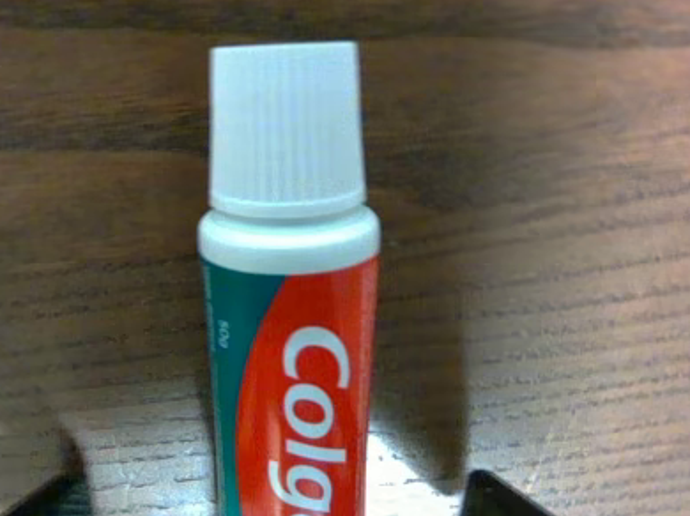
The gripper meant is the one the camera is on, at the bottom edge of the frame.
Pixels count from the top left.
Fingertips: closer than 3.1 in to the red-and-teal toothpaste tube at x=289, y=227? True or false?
true
